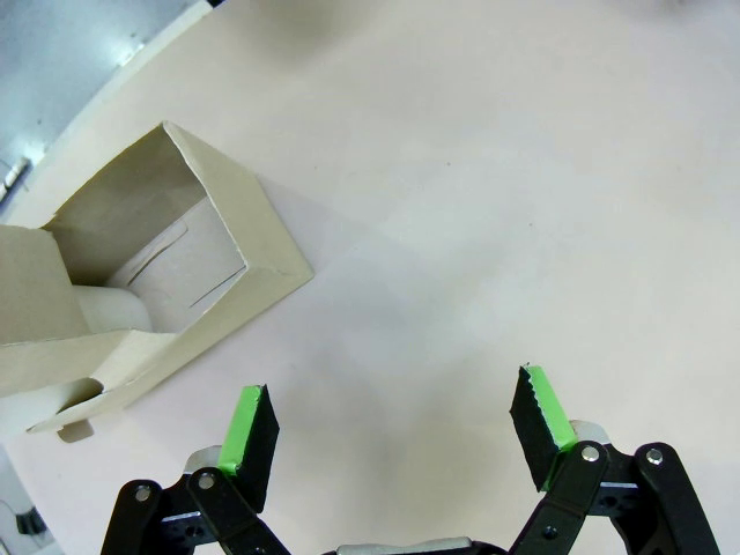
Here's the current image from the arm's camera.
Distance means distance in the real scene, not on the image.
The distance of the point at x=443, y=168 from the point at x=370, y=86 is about 7.3 cm.
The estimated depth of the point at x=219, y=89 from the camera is 26.4 cm.
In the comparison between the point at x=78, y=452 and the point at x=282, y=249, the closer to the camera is the point at x=282, y=249.
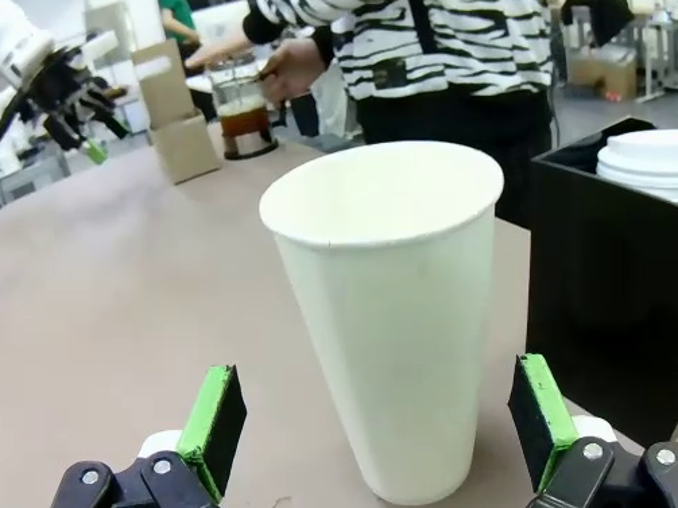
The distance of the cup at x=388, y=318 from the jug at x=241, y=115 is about 70.0 cm.
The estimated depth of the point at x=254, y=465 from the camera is 27.0 cm.
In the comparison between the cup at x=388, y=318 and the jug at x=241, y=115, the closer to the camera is the cup.
